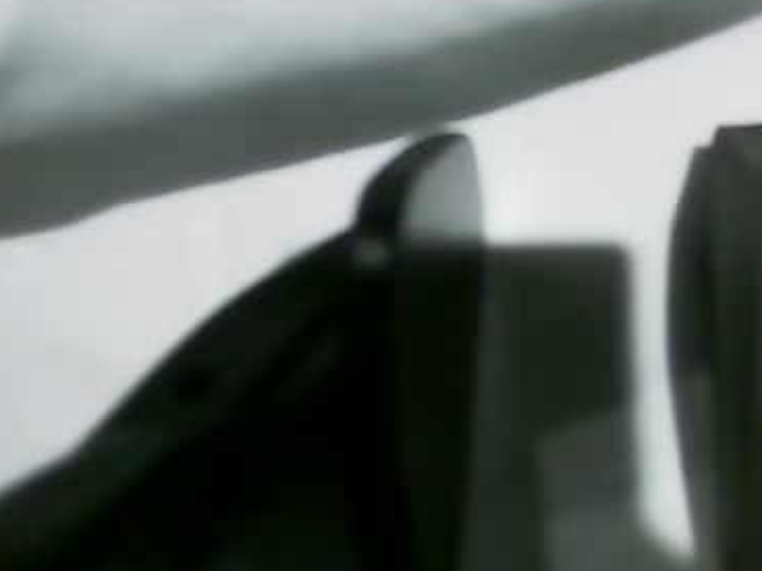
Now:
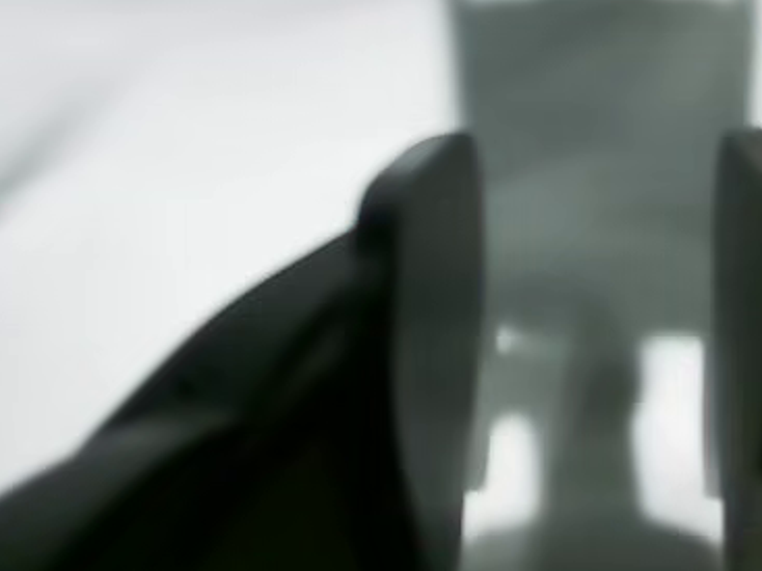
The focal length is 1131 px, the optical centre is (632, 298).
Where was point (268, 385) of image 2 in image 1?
on the gripper
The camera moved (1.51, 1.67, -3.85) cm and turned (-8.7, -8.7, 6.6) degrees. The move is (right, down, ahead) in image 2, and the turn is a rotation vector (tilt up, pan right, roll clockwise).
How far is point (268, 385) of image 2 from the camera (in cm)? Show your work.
Same point in image 1: it moves with the camera, so can't triangulate
Estimated depth ≈ 8.2 cm
